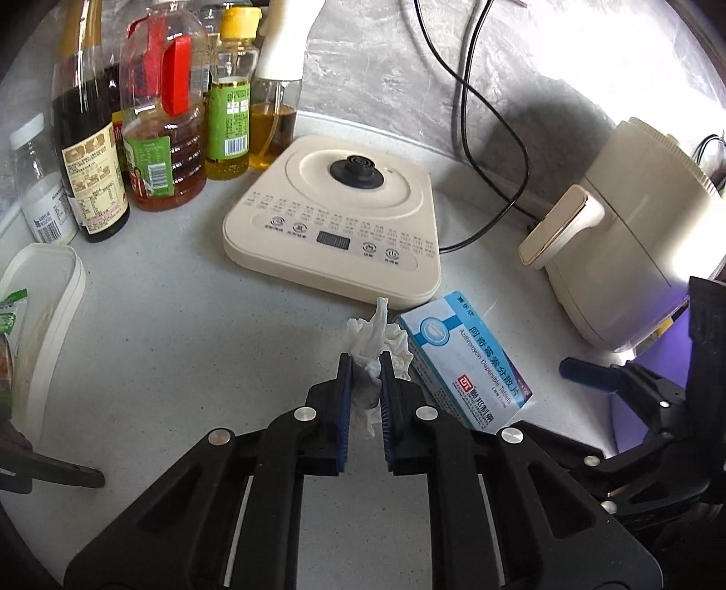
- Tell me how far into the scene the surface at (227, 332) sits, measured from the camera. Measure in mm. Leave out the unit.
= 164
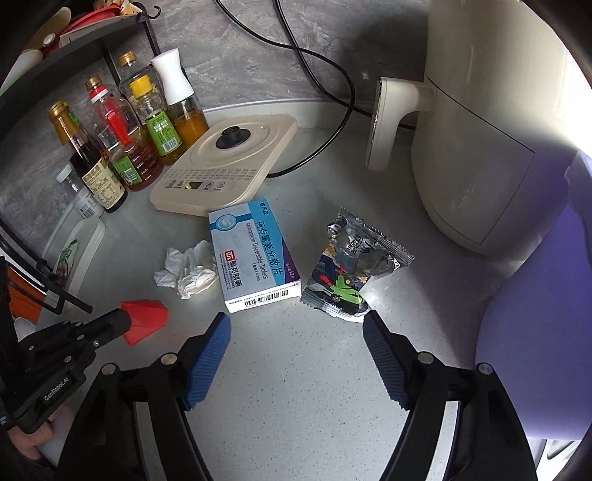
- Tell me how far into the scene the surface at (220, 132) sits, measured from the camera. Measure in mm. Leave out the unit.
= 336
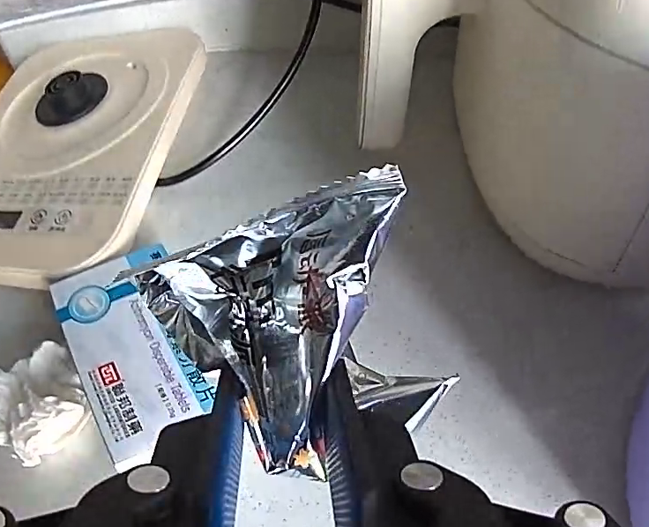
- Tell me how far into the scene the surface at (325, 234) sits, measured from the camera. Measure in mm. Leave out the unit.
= 112
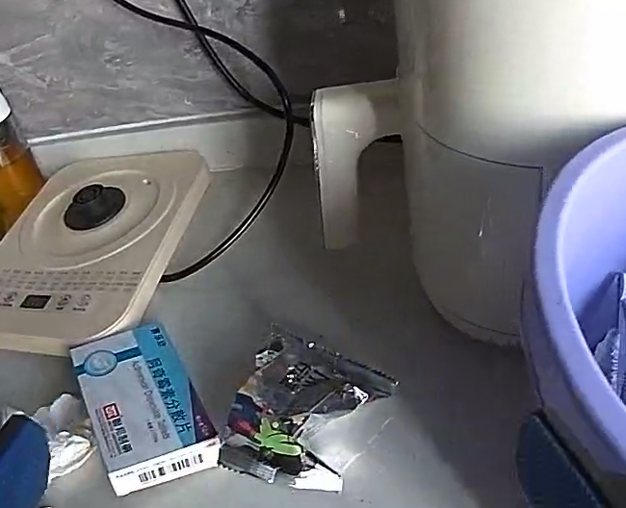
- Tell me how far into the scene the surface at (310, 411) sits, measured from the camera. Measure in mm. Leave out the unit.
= 284
